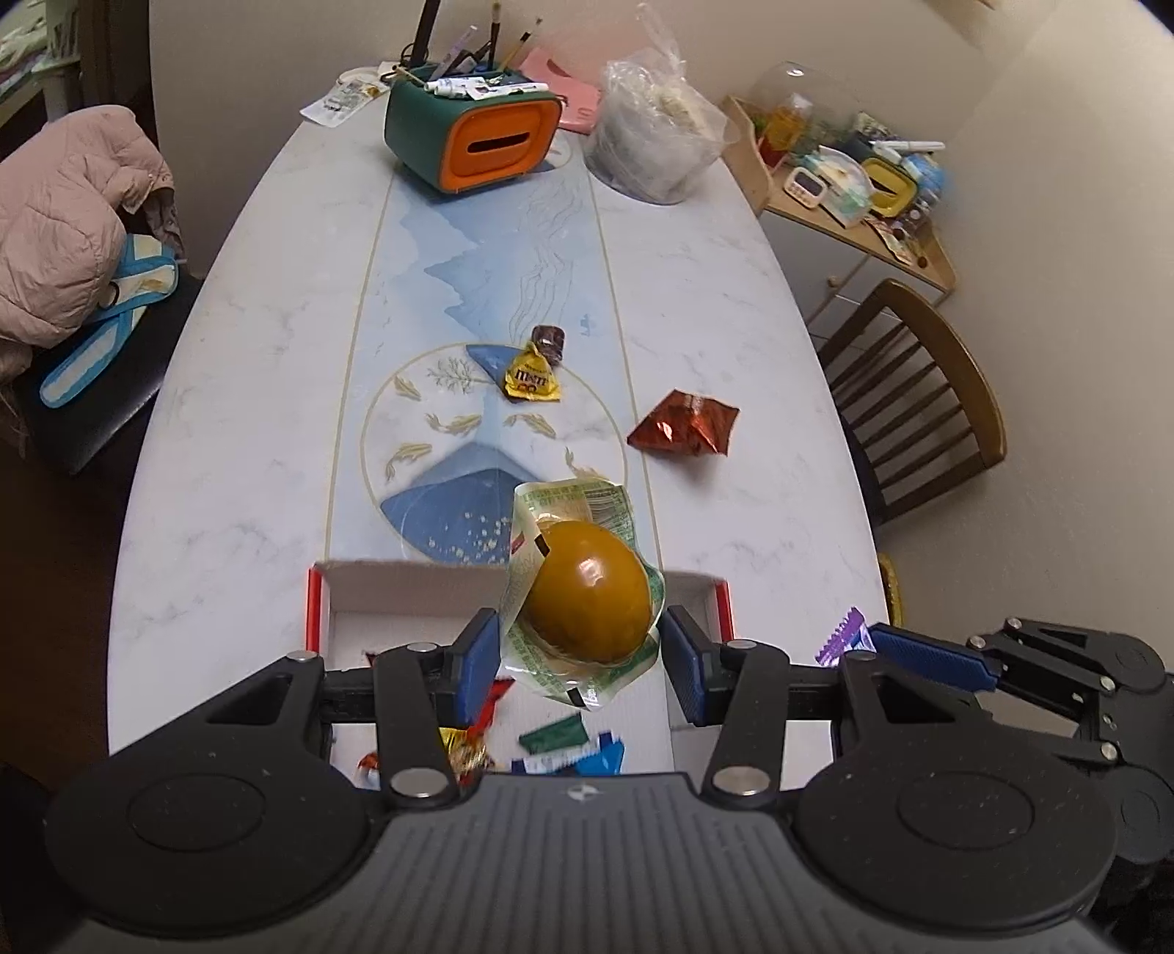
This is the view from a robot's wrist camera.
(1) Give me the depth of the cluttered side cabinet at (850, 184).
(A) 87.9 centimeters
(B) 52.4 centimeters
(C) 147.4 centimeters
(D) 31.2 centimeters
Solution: A
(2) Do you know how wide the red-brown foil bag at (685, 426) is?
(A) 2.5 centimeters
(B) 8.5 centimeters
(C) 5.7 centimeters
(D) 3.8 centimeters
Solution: B
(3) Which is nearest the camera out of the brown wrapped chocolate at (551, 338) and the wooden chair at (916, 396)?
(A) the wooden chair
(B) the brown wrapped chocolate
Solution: B
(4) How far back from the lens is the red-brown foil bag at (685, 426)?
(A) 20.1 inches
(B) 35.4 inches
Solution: A
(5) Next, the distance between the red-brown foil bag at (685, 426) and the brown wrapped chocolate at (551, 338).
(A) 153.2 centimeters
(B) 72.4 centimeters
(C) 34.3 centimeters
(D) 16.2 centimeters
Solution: D
